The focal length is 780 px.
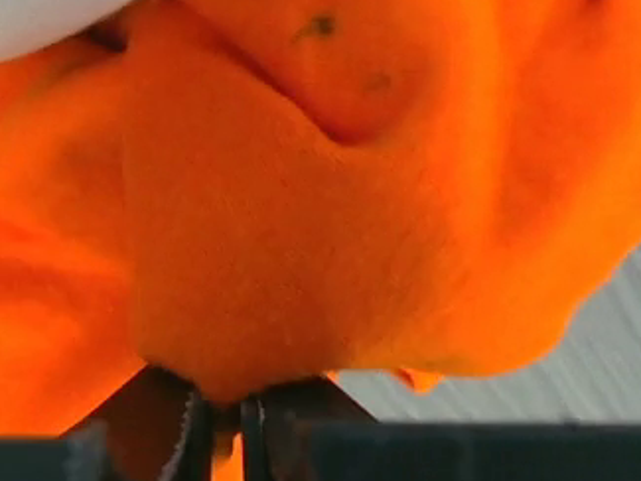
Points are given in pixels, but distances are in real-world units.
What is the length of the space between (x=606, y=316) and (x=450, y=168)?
0.307 m

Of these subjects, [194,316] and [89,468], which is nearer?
[89,468]

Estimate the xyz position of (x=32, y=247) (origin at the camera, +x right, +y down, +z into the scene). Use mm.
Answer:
(-49, 1, 129)

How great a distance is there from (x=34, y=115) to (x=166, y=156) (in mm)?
28

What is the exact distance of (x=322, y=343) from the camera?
0.106m

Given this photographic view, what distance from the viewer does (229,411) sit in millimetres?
106

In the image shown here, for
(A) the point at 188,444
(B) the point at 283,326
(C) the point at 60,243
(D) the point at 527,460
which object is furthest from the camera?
(C) the point at 60,243

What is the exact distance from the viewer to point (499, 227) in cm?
11.4

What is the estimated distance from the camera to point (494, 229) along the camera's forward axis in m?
0.113

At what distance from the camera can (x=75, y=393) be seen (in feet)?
0.443

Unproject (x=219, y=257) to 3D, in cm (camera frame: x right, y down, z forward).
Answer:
(-1.4, 0.2, 10.8)

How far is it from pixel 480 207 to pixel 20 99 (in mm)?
78

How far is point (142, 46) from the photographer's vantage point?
0.120 metres

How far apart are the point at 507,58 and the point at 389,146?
0.091 feet

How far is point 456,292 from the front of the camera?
109 mm

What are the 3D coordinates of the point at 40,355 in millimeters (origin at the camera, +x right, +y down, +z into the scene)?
(-50, 20, 134)

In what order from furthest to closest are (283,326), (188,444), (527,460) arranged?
1. (283,326)
2. (188,444)
3. (527,460)

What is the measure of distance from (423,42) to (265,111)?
2.5cm

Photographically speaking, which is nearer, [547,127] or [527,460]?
[527,460]

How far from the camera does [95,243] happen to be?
0.407 feet

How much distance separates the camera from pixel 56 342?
132 millimetres

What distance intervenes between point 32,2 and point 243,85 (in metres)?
0.035

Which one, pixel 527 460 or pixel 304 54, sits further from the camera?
pixel 304 54
